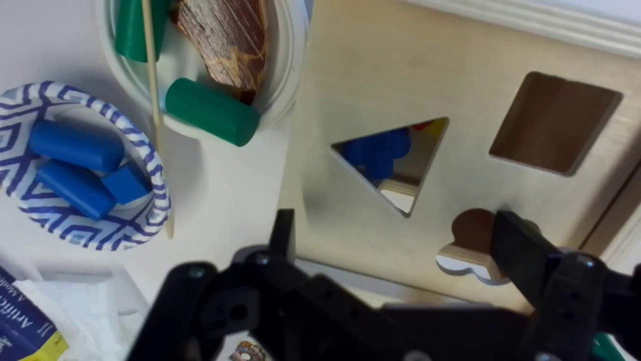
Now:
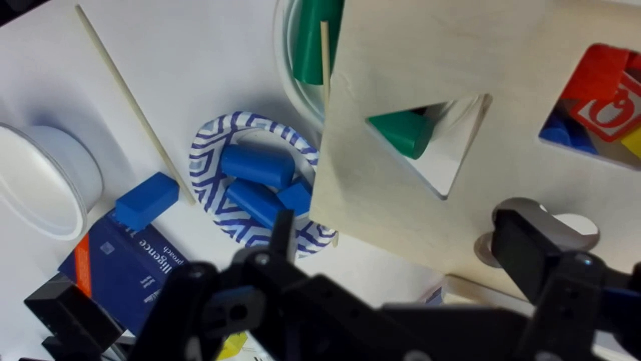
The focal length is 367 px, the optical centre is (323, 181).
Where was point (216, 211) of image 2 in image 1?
[23, 196]
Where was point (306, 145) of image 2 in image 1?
[129, 125]
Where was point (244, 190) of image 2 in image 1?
[61, 173]
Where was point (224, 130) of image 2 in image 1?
[32, 101]
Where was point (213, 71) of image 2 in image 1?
[23, 33]
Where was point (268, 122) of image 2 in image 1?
[85, 96]
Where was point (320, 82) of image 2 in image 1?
[144, 60]
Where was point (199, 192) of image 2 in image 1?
[1, 173]
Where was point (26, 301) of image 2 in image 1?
out of view
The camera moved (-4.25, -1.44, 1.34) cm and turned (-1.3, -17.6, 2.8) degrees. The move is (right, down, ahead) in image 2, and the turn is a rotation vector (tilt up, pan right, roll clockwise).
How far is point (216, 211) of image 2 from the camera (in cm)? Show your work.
In image 1: (23, 196)
Lens distortion: small
With the camera's turn undone = (23, 196) rotated by (1.3, 17.6, -2.8) degrees = (178, 196)
Shift in x = 178 - 216 = -38 px
Pixels from centre = 178 - 323 = -145 px
Depth = (focal length · move right - pixels from centre · move ahead) / shift = (367 · (-4.25) - (-145) · 1.34) / (-38) = (-1559.75 - (-194.3)) / (-38) = -1365.45 / (-38) = 35.9 cm
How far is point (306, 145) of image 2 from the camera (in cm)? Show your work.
In image 1: (129, 125)
Lens distortion: small
With the camera's turn undone = (129, 125) rotated by (1.3, 17.6, -2.8) degrees = (254, 129)
Shift in x = 254 - 306 = -52 px
Pixels from centre = 254 - 323 = -69 px
Depth = (focal length · move right - pixels from centre · move ahead) / shift = (367 · (-4.25) - (-69) · 1.34) / (-52) = (-1559.75 - (-92.46)) / (-52) = -1467.29 / (-52) = 28.2 cm
